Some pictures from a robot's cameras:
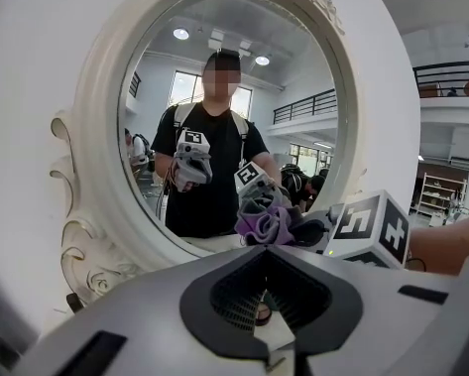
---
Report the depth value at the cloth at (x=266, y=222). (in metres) roughly 0.243 m
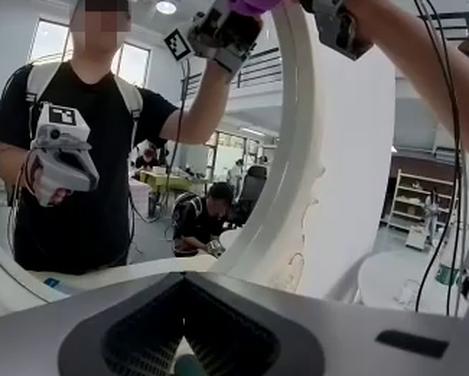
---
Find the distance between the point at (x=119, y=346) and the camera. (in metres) roughly 0.059 m
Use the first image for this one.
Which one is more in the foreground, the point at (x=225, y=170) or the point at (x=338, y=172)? the point at (x=338, y=172)
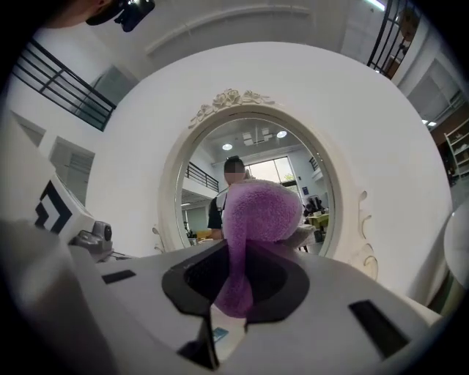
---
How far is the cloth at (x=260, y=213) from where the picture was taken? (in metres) roughly 0.095 m
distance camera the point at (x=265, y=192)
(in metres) roughly 0.095 m
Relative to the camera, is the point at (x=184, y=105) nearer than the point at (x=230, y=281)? no
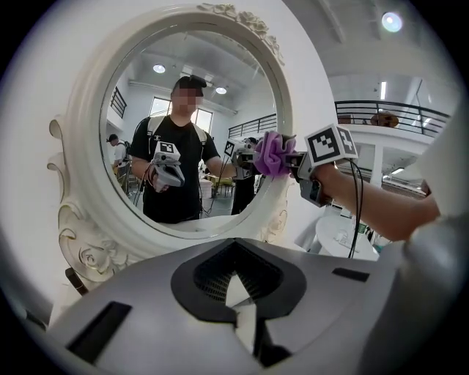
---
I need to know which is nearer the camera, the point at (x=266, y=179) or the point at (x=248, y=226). the point at (x=248, y=226)
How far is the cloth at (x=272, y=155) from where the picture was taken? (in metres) roughly 0.303 m
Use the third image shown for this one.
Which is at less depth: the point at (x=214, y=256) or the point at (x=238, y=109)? the point at (x=214, y=256)
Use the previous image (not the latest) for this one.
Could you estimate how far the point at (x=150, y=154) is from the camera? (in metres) roughly 0.377 m
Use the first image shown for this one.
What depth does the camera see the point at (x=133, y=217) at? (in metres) roughly 0.178 m
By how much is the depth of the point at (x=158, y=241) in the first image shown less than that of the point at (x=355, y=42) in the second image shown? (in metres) 0.037 m
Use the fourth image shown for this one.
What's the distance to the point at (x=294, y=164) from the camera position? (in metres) roughly 0.244 m
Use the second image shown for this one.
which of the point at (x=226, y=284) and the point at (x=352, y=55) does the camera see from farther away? the point at (x=352, y=55)
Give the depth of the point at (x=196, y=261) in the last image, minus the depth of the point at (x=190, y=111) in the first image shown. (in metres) -0.554 m
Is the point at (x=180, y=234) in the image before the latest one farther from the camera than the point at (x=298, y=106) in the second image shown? no
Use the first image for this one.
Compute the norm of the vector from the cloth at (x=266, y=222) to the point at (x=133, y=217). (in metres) roughly 0.192 m
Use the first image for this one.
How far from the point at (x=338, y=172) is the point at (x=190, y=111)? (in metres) roughly 0.626 m
